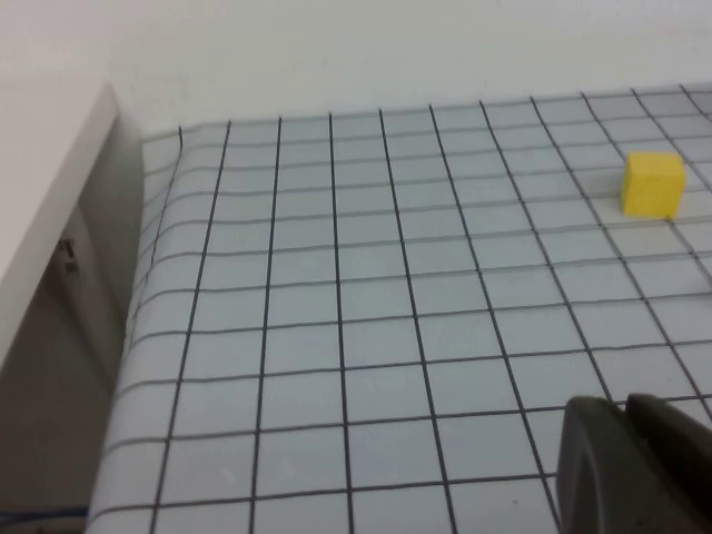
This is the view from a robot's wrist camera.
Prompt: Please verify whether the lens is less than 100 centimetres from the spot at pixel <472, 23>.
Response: yep

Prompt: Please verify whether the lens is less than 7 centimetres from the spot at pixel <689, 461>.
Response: nope

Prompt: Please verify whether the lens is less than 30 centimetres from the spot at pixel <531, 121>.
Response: nope

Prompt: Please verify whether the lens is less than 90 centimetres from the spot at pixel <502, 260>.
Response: yep

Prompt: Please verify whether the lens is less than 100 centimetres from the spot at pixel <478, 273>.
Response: yep

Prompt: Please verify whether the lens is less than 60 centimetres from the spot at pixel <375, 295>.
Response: yep

